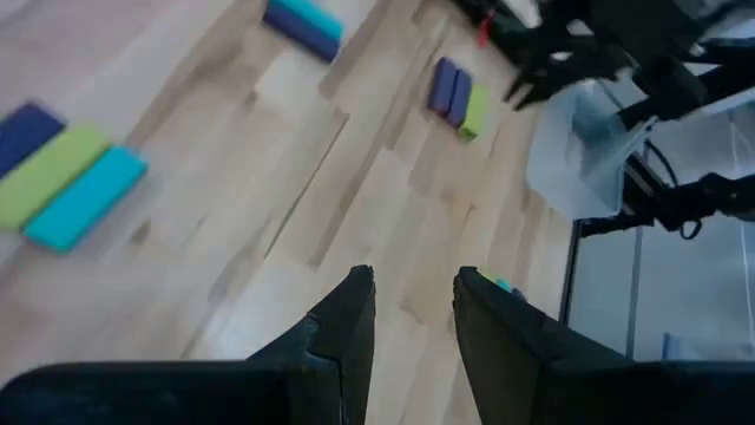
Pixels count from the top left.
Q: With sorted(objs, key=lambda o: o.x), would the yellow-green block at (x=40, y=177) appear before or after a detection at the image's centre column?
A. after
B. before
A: B. before
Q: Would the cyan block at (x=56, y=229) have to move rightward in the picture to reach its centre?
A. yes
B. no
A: A. yes
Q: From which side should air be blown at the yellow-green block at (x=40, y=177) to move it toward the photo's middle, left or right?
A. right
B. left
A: B. left
